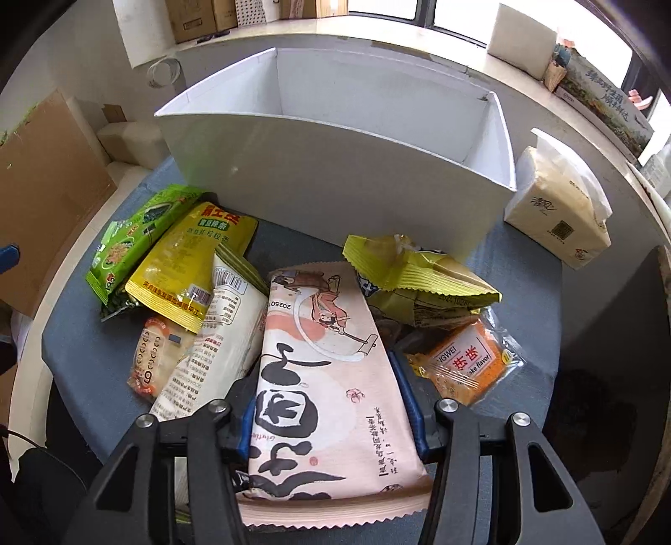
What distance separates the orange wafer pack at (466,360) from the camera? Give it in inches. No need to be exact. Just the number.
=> 7
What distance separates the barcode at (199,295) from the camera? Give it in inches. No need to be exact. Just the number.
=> 7
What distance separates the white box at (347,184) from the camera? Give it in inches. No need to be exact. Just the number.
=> 6
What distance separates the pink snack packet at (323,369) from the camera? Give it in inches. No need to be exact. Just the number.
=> 4
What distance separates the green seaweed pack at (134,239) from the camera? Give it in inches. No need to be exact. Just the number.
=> 7
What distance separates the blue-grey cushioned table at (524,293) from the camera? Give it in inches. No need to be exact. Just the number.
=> 8
